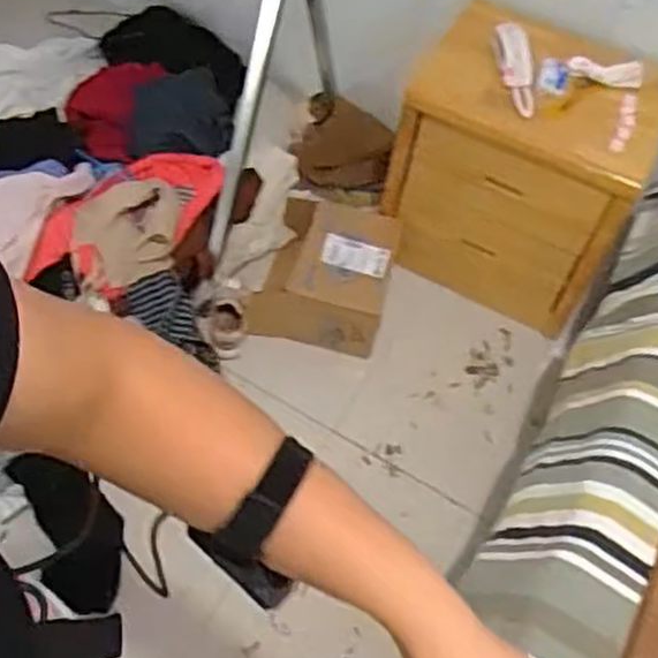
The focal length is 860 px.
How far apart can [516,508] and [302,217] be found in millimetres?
777

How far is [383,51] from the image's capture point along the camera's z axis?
6.176 ft

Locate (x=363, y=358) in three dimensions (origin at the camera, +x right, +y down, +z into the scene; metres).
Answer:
(0.067, 0.055, 1.680)

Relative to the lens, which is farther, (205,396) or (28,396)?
(205,396)

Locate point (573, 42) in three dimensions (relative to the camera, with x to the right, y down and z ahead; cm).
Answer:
(47.4, -55.9, 163.9)

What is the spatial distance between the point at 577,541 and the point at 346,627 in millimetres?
474

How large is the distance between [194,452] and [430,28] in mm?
1573

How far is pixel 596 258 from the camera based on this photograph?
5.264 ft

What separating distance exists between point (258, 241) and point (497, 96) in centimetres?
59.4

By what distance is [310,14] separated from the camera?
5.329ft

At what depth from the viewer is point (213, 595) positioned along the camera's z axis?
140.1 centimetres

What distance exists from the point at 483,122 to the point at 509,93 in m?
0.110

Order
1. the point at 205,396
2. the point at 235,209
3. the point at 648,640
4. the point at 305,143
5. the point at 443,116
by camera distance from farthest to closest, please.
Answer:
the point at 305,143
the point at 235,209
the point at 443,116
the point at 648,640
the point at 205,396

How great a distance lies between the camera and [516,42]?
1.489 m

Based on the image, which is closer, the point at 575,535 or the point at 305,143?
the point at 575,535

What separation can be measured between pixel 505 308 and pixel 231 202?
605 millimetres

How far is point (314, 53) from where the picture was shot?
68.39 inches

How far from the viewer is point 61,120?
1.812 meters

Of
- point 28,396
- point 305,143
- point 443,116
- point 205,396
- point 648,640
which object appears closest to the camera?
point 28,396

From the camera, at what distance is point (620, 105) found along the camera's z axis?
149.1cm

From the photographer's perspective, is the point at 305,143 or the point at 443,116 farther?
the point at 305,143

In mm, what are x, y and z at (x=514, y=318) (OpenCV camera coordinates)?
(380, -24, 1764)

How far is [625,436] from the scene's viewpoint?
1.207 m
